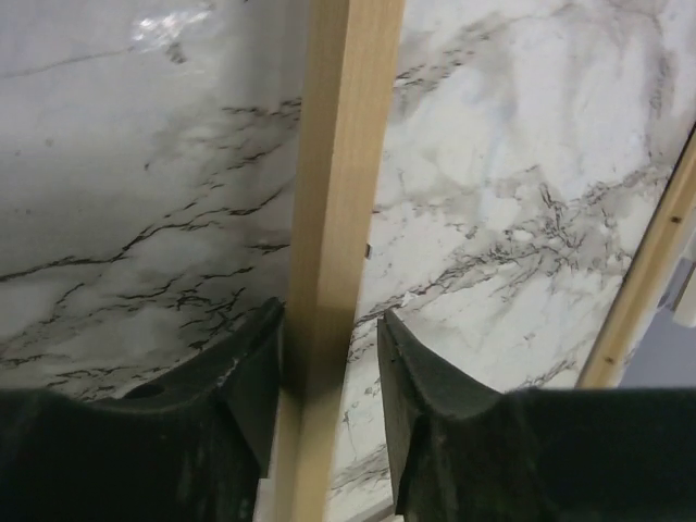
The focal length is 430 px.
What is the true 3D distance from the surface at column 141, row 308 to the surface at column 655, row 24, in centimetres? 26.9 centimeters.
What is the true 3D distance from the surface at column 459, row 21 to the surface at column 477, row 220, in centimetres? 8.6 centimeters.
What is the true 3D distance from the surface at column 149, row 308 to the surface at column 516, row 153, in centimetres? 16.4 centimeters.
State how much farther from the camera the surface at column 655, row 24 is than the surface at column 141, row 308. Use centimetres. 8.9 centimeters.
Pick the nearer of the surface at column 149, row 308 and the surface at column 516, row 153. The surface at column 149, row 308.
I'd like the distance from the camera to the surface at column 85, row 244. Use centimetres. 10.9 centimeters.
